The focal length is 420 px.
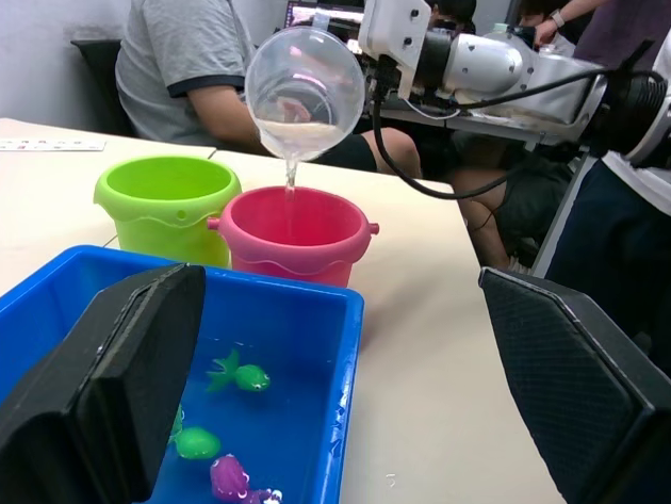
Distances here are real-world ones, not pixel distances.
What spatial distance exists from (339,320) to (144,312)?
0.200m

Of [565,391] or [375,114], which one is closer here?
[565,391]

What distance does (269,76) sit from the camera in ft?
1.012

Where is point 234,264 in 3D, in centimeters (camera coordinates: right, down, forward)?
(-7.4, 0.9, 30.7)

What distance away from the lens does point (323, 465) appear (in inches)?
6.68

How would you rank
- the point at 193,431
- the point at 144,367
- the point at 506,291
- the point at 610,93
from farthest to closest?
the point at 610,93
the point at 193,431
the point at 506,291
the point at 144,367

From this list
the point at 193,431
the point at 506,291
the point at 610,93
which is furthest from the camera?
the point at 610,93

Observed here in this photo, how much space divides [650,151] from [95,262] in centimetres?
41.3

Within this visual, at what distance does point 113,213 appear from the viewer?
0.323 meters

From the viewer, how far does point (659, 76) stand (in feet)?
1.023

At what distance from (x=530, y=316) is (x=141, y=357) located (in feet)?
0.218

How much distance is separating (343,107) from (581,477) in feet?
0.908

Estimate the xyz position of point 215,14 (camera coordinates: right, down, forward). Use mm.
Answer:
(-247, -488, 857)

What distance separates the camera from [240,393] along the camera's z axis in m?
0.262

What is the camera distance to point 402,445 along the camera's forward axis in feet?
0.857

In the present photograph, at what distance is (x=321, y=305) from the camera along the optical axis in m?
0.259

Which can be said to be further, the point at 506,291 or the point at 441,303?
the point at 441,303

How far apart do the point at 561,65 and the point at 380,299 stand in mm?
238

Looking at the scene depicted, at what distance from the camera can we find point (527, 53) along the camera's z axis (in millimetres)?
318

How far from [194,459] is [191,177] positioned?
0.266m

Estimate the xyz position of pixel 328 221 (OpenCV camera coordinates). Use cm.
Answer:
(-0.7, -2.6, 36.1)

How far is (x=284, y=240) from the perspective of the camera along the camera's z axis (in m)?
0.377
